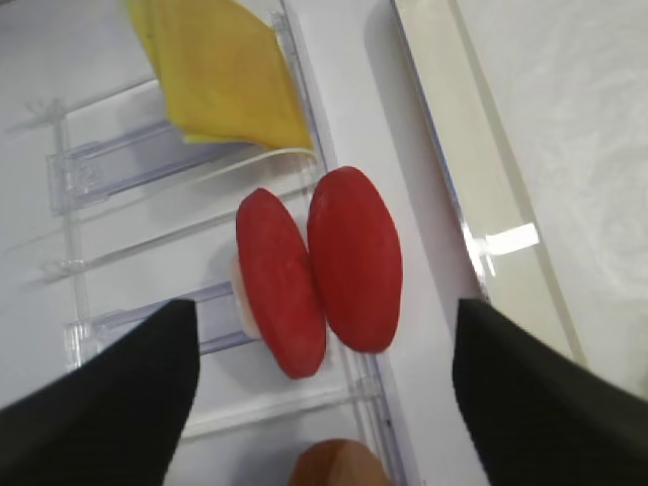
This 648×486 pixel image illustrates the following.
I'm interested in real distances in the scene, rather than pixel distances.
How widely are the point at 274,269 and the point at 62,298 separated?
0.180 metres

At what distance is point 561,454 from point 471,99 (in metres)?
0.216

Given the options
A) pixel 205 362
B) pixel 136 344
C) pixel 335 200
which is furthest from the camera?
pixel 205 362

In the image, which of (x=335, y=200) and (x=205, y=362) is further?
(x=205, y=362)

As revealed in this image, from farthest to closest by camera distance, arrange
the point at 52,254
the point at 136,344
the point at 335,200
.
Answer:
the point at 52,254
the point at 335,200
the point at 136,344

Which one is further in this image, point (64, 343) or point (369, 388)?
point (64, 343)

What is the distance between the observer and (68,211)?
0.319 meters

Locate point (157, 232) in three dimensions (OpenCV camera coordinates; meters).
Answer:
(-0.101, 0.007, 0.299)

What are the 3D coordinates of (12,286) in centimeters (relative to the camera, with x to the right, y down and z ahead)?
(-20.0, 4.2, 32.1)

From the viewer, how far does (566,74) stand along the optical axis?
0.250 metres

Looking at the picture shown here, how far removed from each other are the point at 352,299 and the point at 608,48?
0.180m

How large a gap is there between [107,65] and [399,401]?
0.277 meters

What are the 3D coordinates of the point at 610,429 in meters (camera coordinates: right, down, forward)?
(0.037, 0.027, 0.065)

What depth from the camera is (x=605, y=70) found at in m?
0.245

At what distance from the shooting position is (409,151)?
0.265 meters

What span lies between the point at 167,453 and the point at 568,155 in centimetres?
22.1

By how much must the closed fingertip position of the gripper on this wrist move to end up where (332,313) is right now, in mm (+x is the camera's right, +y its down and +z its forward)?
(2, 12, 93)

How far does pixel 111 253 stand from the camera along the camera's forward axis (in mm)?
305

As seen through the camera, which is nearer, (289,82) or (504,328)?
(504,328)

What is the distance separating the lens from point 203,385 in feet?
0.900

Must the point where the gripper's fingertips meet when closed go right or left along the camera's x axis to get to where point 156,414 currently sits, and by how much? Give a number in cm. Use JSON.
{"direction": "left", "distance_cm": 3.3}

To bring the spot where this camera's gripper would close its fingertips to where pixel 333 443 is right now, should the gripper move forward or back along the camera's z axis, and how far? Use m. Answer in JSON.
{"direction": "forward", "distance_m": 0.061}

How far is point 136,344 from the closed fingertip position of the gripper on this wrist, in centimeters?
4.6

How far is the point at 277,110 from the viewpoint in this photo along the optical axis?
0.256 m

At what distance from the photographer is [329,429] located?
0.252 metres

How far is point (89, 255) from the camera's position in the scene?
1.013 feet

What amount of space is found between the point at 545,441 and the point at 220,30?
0.739ft
